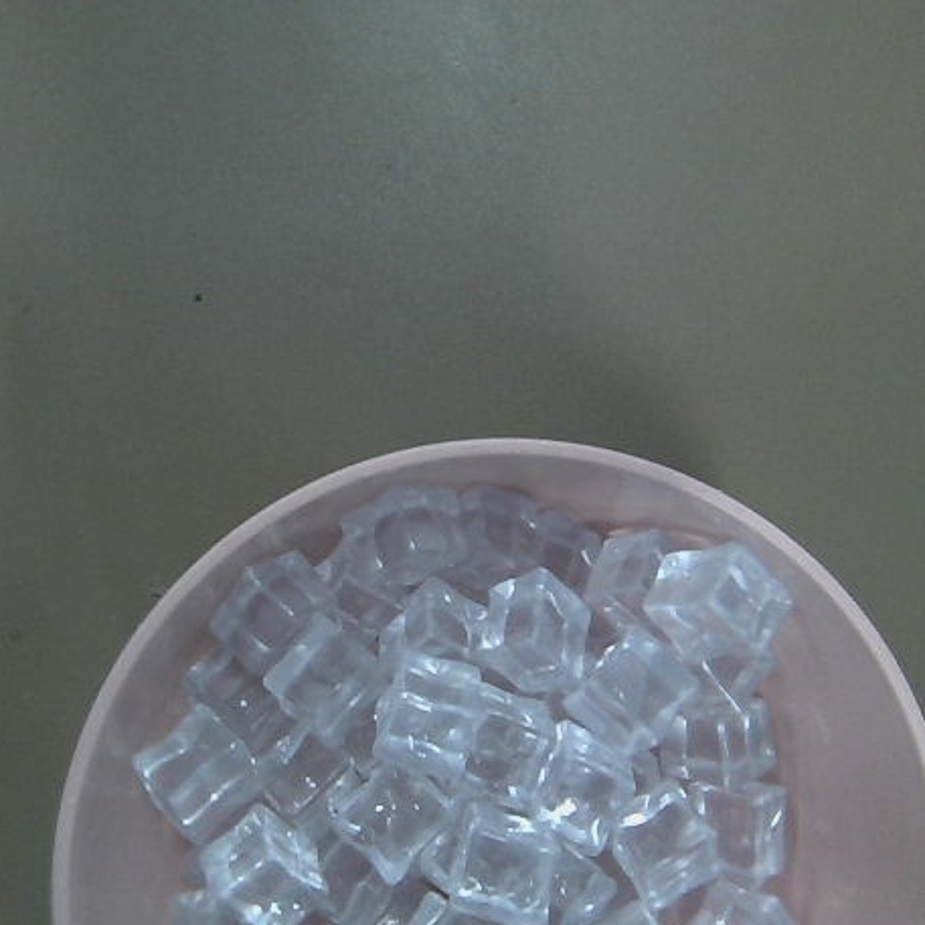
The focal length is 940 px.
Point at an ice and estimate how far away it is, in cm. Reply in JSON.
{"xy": [262, 869], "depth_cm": 23.9}
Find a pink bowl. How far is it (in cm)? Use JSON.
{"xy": [869, 875], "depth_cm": 22.9}
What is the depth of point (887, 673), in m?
0.208
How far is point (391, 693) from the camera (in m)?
0.242
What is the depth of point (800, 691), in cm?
24.4
